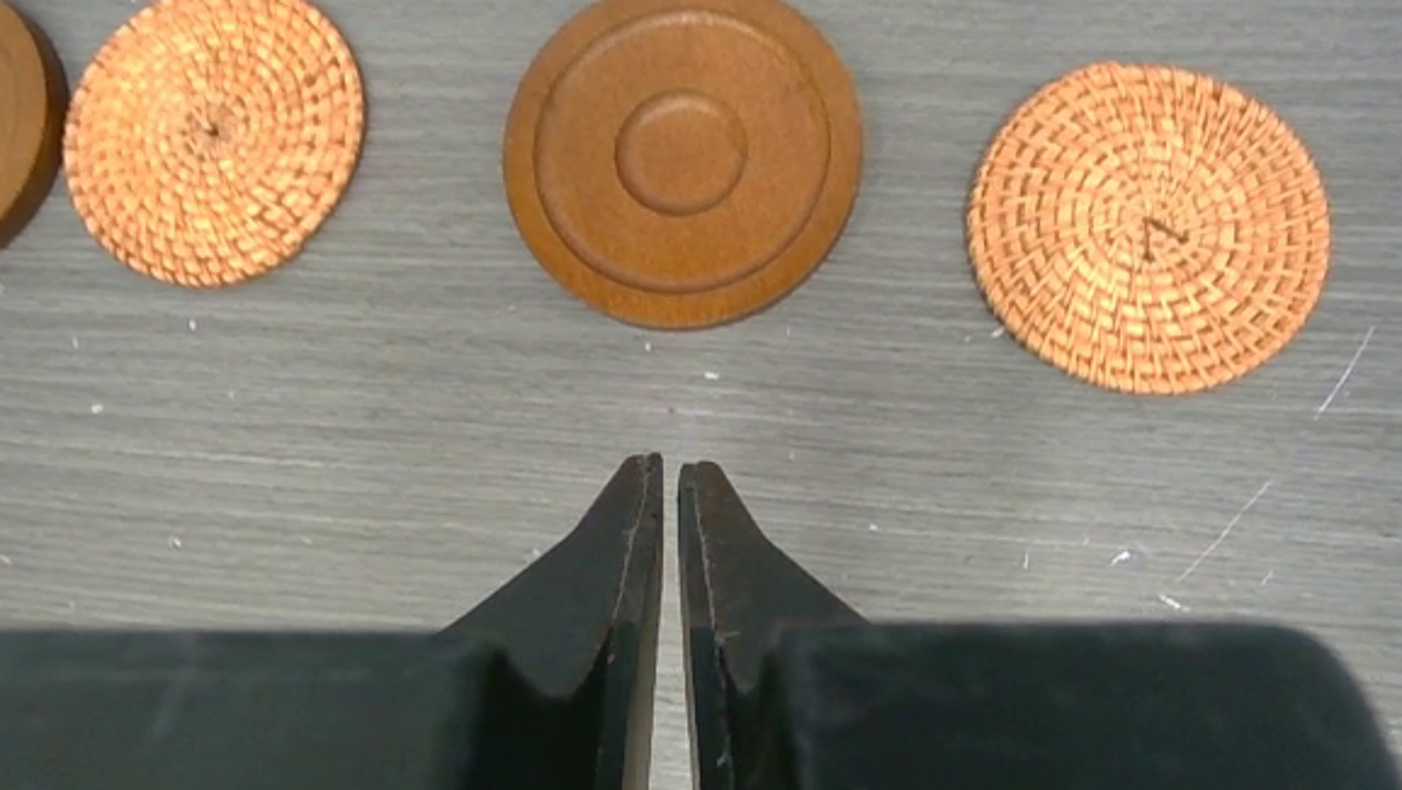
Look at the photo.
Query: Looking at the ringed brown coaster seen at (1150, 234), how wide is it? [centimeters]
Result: 9.9
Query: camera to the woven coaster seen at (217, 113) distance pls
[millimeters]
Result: 316
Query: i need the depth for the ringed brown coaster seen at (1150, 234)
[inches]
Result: 10.6
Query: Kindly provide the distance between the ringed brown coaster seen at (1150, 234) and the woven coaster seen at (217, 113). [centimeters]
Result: 29.6
